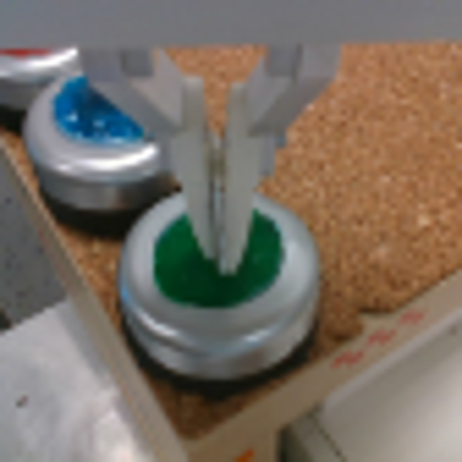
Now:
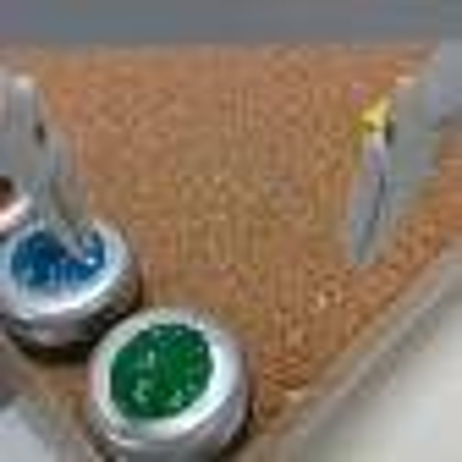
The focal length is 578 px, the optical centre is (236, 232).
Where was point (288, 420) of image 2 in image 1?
[358, 352]
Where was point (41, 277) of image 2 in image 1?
[84, 126]
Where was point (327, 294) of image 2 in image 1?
[432, 212]
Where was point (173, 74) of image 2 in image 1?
out of view
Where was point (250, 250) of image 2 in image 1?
[340, 147]
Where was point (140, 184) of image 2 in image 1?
[219, 58]
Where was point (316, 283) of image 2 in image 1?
[419, 197]
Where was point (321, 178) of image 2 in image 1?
[442, 78]
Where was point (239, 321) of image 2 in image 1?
[315, 226]
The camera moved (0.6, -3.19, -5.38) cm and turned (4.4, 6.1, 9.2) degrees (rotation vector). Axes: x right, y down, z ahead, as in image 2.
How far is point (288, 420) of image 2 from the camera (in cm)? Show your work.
Match in image 1: (358, 352)
Lens distortion: small
With the camera's turn undone = (358, 352) rotated by (-4.4, -6.1, -9.2) degrees = (318, 380)
Disparity in y = 380 - 420 = -40 px
Pixels from centre = 380 - 232 = 148 px
Depth = (focal length × move down - pixels from centre × move ahead) / disparity = (578 × (-3.19) - 148 × (-5.38)) / (-40) = (-1843.82 - (-796.24)) / (-40) = -1047.58 / (-40) = 26.2 cm
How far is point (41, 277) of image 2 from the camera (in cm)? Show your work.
Match in image 1: (84, 126)
Lens distortion: small
With the camera's turn undone = (84, 126) rotated by (-4.4, -6.1, -9.2) degrees = (6, 199)
Disparity in y = 199 - 277 = -78 px
Pixels from centre = 199 - 232 = -33 px
Depth = (focal length × move down - pixels from centre × move ahead) / disparity = (578 × (-3.19) - (-33) × (-5.38)) / (-78) = (-1843.82 - 177.54) / (-78) = -2021.36 / (-78) = 25.9 cm
